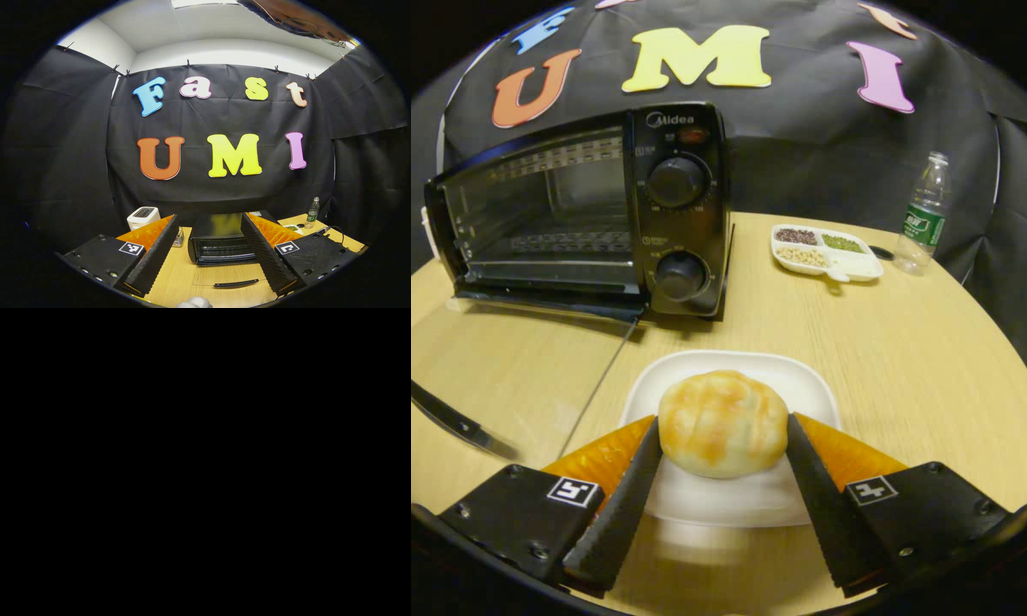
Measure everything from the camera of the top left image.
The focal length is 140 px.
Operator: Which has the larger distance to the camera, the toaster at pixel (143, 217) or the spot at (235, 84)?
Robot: I'd go with the spot at (235, 84).
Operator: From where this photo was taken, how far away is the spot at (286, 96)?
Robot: About 81.2cm.
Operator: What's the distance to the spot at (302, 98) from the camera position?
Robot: It's roughly 80.8cm from the lens.
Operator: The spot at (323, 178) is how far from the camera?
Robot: 69.0cm from the camera.
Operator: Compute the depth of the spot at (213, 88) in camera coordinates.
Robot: Approximately 82.2cm.
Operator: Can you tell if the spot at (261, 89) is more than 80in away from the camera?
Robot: Nope
